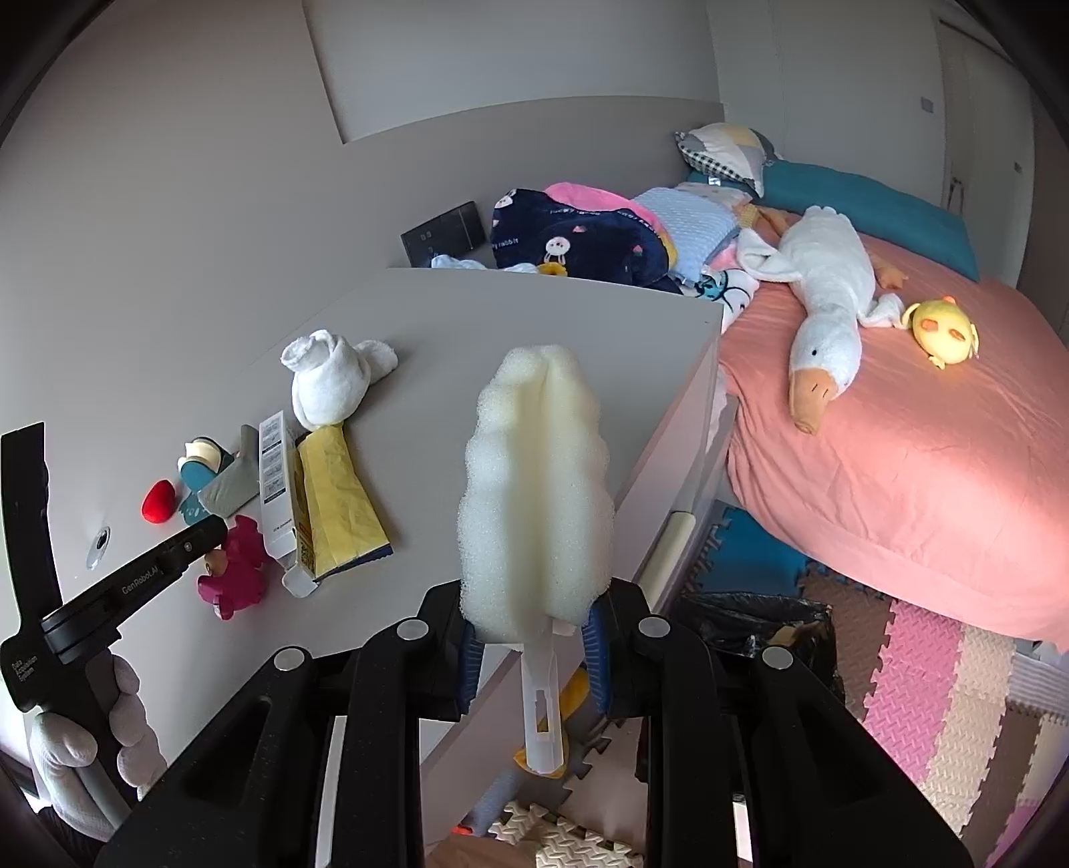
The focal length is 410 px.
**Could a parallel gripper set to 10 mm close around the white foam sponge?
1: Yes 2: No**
2: No

